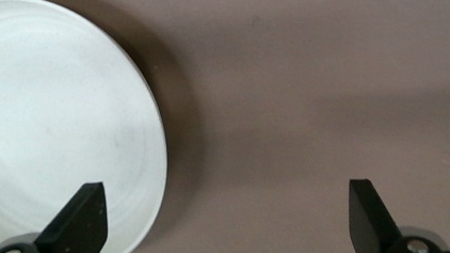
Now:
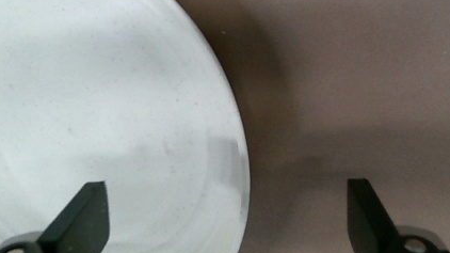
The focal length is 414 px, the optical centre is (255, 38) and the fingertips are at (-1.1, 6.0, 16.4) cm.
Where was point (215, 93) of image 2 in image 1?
[148, 106]
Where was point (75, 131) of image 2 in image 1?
[52, 131]
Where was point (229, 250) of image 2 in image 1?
[154, 209]
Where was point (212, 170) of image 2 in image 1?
[146, 157]
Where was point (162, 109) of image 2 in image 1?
[113, 116]
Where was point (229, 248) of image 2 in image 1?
[154, 207]
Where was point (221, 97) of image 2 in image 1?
[152, 109]
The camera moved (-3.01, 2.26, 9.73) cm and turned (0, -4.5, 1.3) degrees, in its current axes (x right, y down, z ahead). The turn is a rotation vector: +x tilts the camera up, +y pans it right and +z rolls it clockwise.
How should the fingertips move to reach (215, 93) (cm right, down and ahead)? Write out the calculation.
Match in image 1: (148, 106)
Lens distortion: small
With the camera's turn undone = (148, 106) rotated by (0, 4.5, -1.3) degrees = (184, 107)
Disparity in x = 184 - 215 = -31 px
Pixels from centre = 184 - 255 = -71 px
Depth = (focal length × move right - pixels from centre × move ahead) / disparity = (414 × (-3.01) - (-71) × 9.73) / (-31) = (-1246.14 - (-690.83)) / (-31) = -555.31 / (-31) = 17.9 cm
Right of the camera = (x - centre x) × depth / focal length = (215 - 255) × 17.9 / 414 = -1.7 cm
Down from the camera = (y - centre y) × depth / focal length = (93 - 38) × 17.9 / 414 = 2.4 cm
Offset = (right, down, depth) - fingertips = (-1.7, 2.4, 17.9) - (-1.1, 6.0, 16.4) = (-0.6, -3.6, 1.5) cm
Is that point where the fingertips would close? no
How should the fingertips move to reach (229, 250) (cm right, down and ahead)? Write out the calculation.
Match in image 1: (154, 209)
Lens distortion: small
With the camera's turn undone = (154, 209) rotated by (0, 4.5, -1.3) degrees = (192, 208)
Disparity in y = 208 - 250 = -42 px
Pixels from centre = 208 - 38 = 170 px
Depth = (focal length × move down - pixels from centre × move ahead) / disparity = (414 × 2.26 - 170 × 9.73) / (-42) = (935.64 - 1654.1) / (-42) = -718.46 / (-42) = 17.1 cm
Right of the camera = (x - centre x) × depth / focal length = (229 - 255) × 17.1 / 414 = -1.1 cm
Down from the camera = (y - centre y) × depth / focal length = (250 - 38) × 17.1 / 414 = 8.8 cm
Offset = (right, down, depth) - fingertips = (-1.1, 8.8, 17.1) - (-1.1, 6.0, 16.4) = (0.0, 2.8, 0.7) cm
Is that point where the fingertips would close? no
